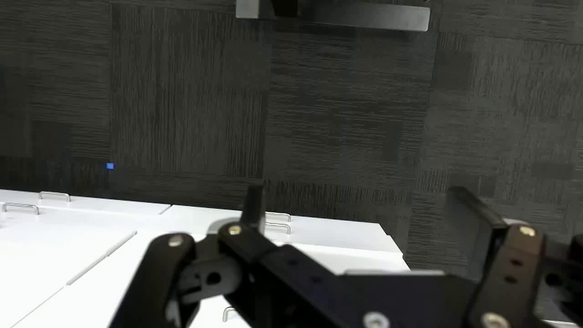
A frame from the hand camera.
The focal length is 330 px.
Say the depth of the spot at 421,291. 0.3 feet.
Camera distance of the spot at 482,86? 4.0 feet.
Give the depth of the spot at 29,24 relative to the camera. 4.0 feet.
How far into the scene is the spot at 471,185, counting from the camera? 4.2 feet.
What is the direct line distance between the spot at 21,141 and the spot at 482,86? 5.8 feet.
